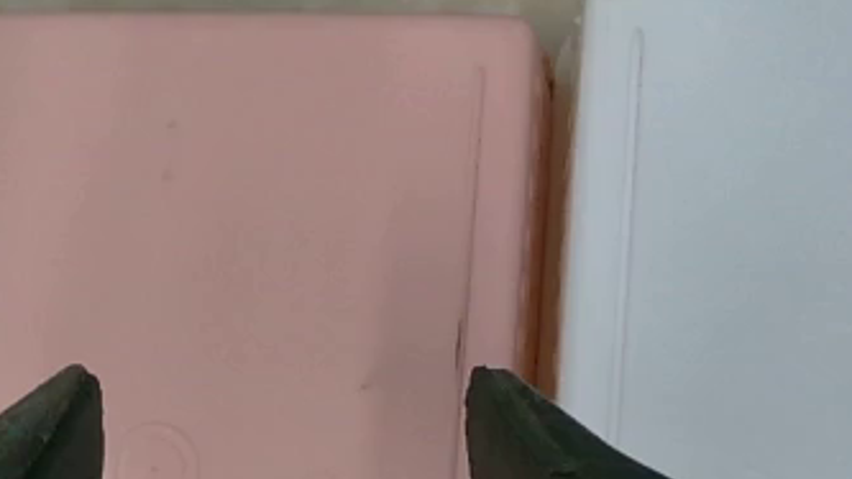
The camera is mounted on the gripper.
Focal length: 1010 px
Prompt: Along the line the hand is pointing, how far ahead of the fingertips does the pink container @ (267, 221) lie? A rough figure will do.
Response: 4 in.

